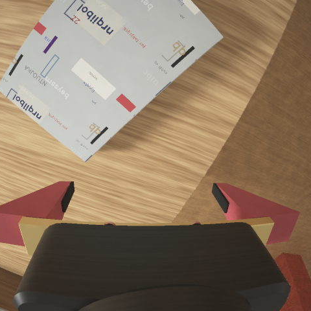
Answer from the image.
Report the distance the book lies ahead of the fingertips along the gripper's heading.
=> 0.102 metres
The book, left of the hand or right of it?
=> left
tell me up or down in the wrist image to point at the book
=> up
